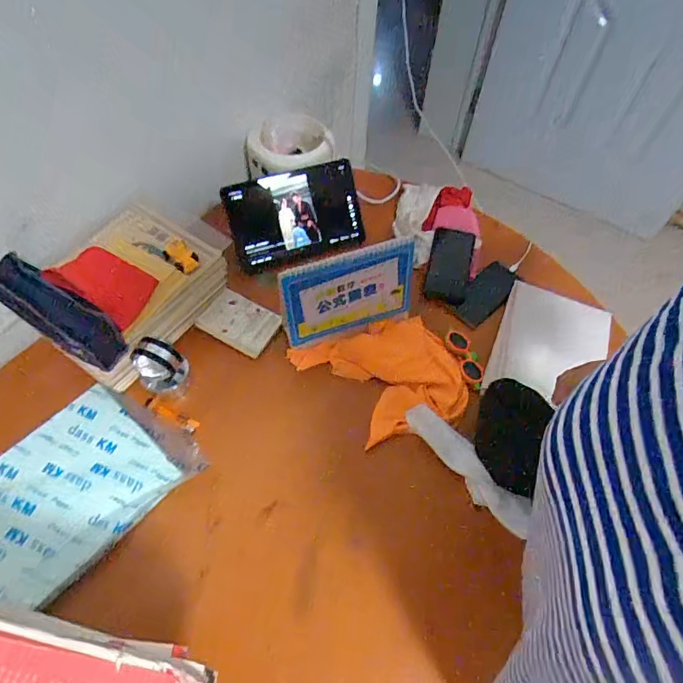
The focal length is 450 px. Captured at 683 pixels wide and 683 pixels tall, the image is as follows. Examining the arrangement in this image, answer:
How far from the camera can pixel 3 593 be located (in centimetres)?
54.1

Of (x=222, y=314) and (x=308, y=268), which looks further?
(x=222, y=314)

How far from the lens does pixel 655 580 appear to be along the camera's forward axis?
0.211 metres

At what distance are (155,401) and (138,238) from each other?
0.256 meters

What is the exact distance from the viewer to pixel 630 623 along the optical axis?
21.7 cm

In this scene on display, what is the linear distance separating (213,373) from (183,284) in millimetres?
149

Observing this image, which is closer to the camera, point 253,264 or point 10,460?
point 10,460

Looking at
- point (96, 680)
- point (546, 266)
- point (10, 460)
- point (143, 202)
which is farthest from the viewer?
point (546, 266)

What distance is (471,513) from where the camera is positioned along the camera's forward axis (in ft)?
2.059

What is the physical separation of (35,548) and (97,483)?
0.097 m

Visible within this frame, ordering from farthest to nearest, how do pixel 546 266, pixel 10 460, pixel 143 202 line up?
pixel 546 266, pixel 143 202, pixel 10 460

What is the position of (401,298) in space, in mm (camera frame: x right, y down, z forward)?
(98, -70, 743)

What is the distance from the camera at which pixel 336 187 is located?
0.823m

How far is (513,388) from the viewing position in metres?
0.676

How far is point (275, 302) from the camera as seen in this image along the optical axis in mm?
803

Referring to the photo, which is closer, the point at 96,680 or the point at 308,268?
the point at 96,680

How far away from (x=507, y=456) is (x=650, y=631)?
0.438 meters

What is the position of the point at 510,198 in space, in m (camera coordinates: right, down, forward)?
(0.325, -0.275, 0.875)

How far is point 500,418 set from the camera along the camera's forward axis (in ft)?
2.180

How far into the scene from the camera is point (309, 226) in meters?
0.835

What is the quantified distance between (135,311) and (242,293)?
7.03 inches

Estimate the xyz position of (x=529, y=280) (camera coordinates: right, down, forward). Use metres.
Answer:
(0.358, -0.117, 0.868)

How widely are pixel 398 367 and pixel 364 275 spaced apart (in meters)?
0.159
